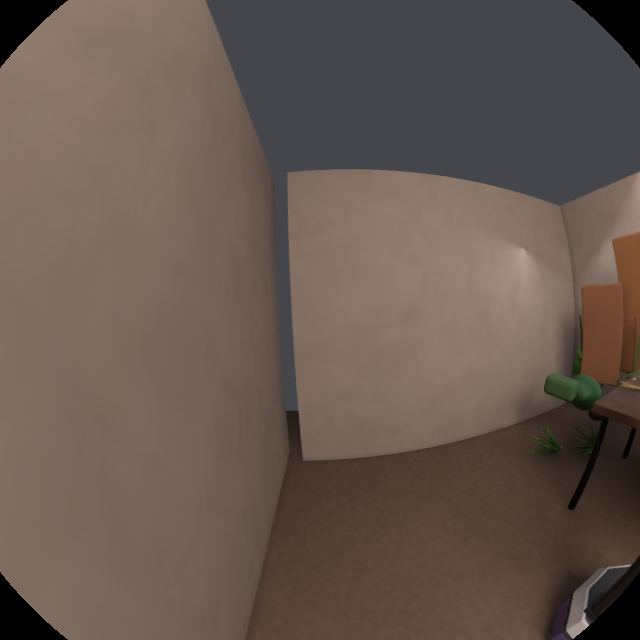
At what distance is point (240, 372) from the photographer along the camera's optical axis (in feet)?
3.622

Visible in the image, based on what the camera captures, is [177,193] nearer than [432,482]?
Yes

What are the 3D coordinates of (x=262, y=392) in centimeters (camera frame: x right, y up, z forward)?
(-36.2, -45.6, 147.0)

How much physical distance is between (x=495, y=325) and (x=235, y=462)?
2.438m

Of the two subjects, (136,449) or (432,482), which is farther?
(432,482)

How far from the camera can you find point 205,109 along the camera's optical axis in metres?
0.619

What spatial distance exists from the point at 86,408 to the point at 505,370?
2.935 meters

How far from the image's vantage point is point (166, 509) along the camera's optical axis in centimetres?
38.7

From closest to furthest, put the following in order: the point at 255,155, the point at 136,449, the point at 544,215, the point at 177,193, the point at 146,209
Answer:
the point at 136,449 → the point at 146,209 → the point at 177,193 → the point at 255,155 → the point at 544,215

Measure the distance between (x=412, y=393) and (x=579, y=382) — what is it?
5.684ft

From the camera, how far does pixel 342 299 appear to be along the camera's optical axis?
6.589ft

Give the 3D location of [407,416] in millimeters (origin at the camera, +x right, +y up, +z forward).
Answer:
(801, -884, 2034)

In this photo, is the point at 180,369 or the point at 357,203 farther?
the point at 357,203

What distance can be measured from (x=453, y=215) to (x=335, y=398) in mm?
2035

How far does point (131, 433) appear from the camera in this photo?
0.360 metres

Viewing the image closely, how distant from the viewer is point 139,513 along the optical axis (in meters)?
0.297

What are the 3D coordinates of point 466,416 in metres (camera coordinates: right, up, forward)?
(1.470, -0.968, 2.030)

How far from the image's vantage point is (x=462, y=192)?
6.439ft

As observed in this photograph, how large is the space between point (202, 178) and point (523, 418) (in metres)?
3.531

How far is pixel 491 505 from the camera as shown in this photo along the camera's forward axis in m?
1.056

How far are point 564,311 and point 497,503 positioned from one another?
2.471m

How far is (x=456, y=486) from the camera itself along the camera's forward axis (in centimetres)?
138.3

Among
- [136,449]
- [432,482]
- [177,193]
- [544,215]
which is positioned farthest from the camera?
[544,215]
